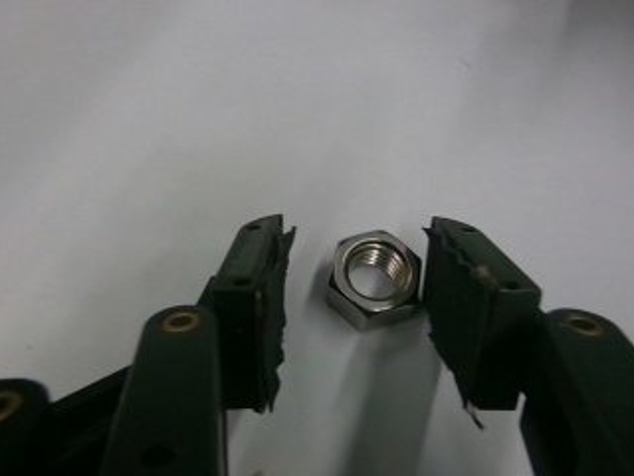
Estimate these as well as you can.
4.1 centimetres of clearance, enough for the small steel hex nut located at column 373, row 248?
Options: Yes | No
Yes
